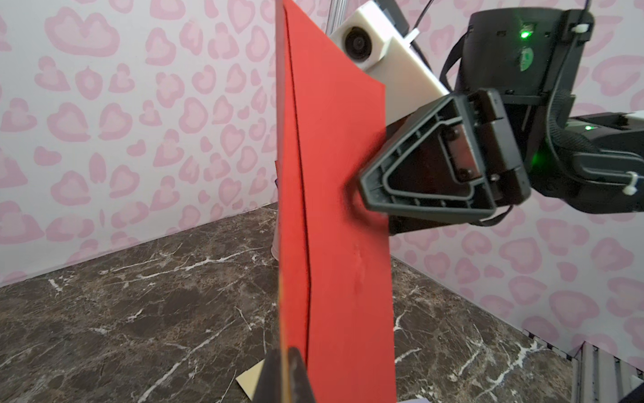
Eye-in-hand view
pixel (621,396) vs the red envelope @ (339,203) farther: pixel (621,396)
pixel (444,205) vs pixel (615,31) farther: pixel (615,31)
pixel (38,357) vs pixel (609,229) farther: pixel (609,229)
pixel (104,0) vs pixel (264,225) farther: pixel (264,225)
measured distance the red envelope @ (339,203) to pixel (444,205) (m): 0.068
